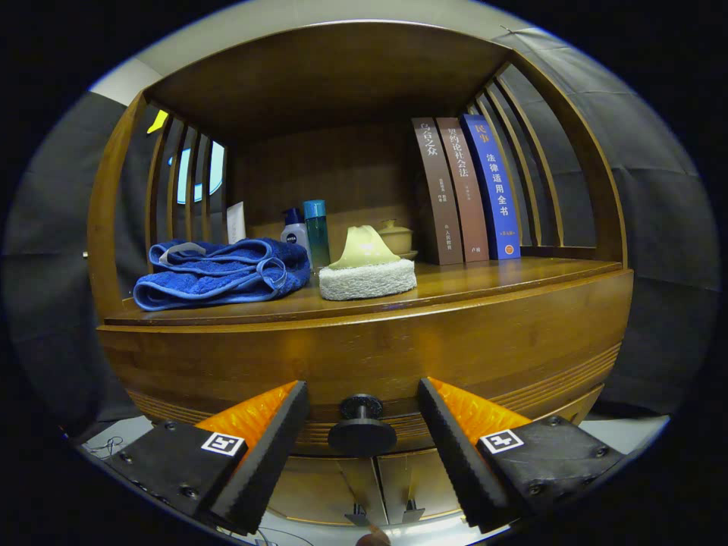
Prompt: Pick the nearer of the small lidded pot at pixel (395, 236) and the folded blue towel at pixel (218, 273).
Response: the folded blue towel

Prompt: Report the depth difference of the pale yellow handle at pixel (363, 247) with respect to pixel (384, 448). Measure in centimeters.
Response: 8.6 cm

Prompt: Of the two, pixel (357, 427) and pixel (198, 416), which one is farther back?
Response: pixel (198, 416)

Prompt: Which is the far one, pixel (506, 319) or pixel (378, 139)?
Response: pixel (378, 139)

